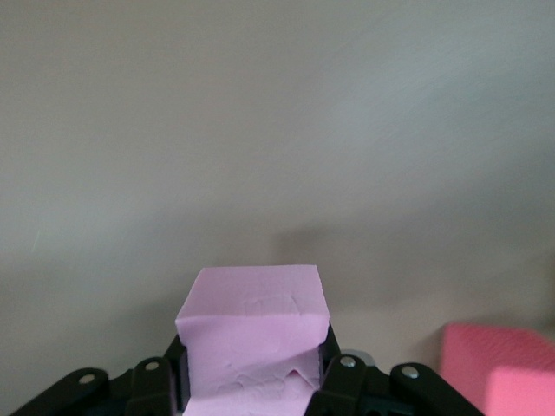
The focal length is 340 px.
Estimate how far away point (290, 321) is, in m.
0.127
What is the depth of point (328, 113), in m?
0.233
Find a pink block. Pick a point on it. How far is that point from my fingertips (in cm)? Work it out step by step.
Where the fingertips would meet: at (257, 331), depth ≈ 16.4 cm
Pink block: at (253, 324), depth ≈ 12.7 cm
Ahead = object depth − fingertip depth = 12.7 − 16.4 = -3.7 cm
Right of the fingertips ≈ 0.1 cm
Down from the fingertips ≈ -1.6 cm
Total distance = √(ahead² + right² + down²) = √((-3.7)² + 0.1² + (-1.6)²) = 4.0 cm
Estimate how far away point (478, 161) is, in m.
0.231
